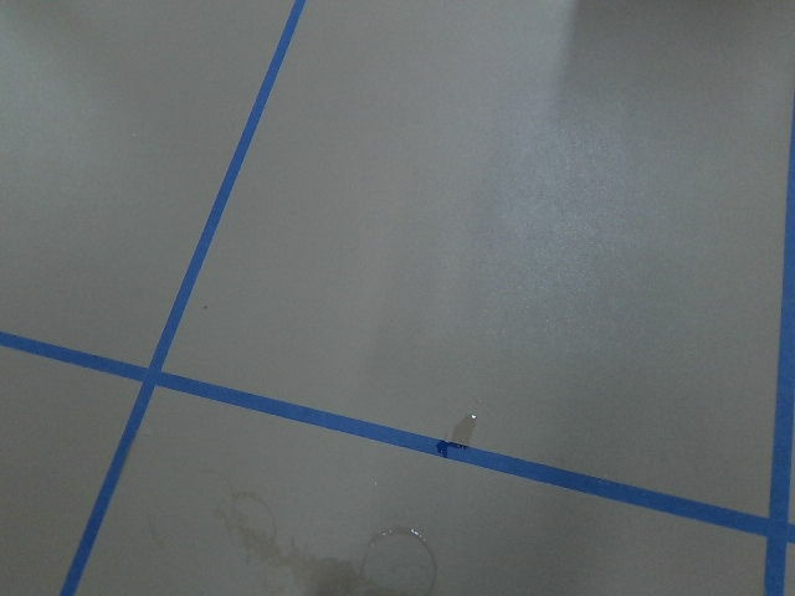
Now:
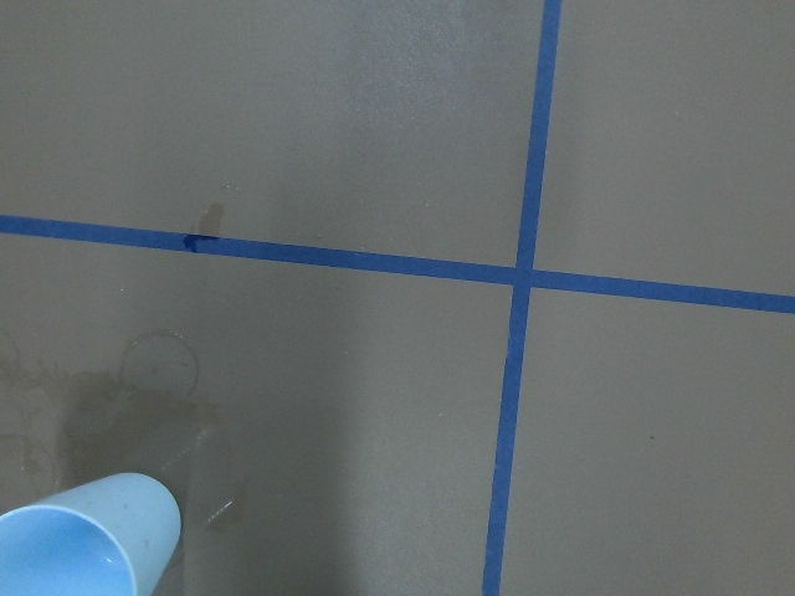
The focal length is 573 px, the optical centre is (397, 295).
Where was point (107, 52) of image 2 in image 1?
[393, 279]
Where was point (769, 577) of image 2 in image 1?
out of view
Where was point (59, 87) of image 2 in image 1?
[350, 302]
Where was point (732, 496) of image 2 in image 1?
out of view
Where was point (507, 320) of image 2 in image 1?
[762, 576]
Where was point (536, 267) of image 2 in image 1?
[791, 521]
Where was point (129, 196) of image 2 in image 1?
[394, 399]
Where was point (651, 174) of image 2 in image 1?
out of view
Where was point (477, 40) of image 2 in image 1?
[721, 294]
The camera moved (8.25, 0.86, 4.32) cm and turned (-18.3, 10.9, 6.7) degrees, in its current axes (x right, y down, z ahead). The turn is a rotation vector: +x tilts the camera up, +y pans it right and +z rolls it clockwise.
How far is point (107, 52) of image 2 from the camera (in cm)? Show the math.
In image 1: (393, 279)
Lens distortion: small
Corrected for the turn = (393, 279) rotated by (18.3, -10.9, -6.7) degrees = (265, 92)
Shift in x = 265 - 107 = 158 px
Pixels from centre = 265 - 397 = -132 px
Depth = (focal length · move right - pixels from centre · move ahead) / shift = (573 · 8.25 - (-132) · 4.32) / 158 = (4727.25 - (-570.24)) / 158 = 5297.49 / 158 = 33.5 cm
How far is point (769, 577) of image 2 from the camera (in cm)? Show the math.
In image 1: out of view, so can't triangulate
Depth ≈ 34.1 cm
